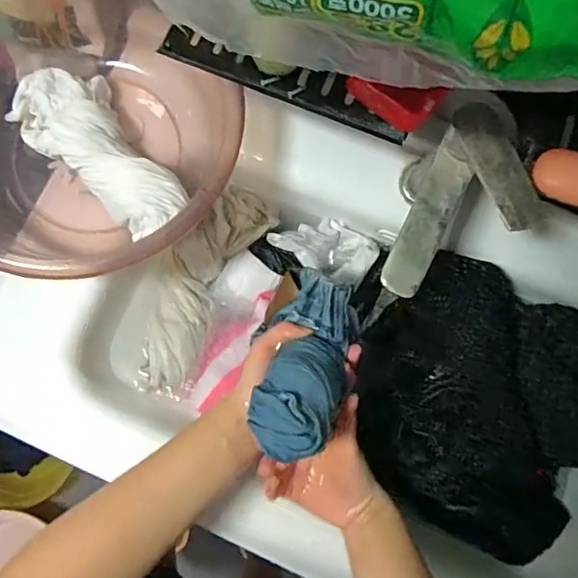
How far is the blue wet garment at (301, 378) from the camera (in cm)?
44.8
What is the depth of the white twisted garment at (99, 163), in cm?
60.0
